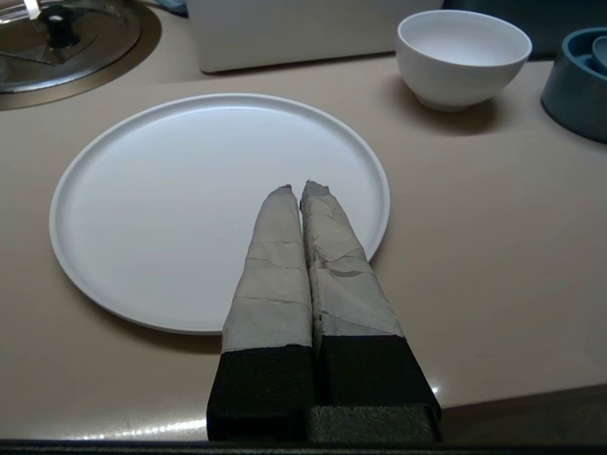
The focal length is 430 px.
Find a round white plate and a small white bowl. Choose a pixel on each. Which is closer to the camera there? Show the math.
Round white plate: at (164, 186), depth ≈ 33.6 cm
Small white bowl: at (462, 49), depth ≈ 42.3 cm
Comparison: 33.6 < 42.3
Answer: round white plate
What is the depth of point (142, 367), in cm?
24.1
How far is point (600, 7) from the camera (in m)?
0.440
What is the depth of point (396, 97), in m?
0.425
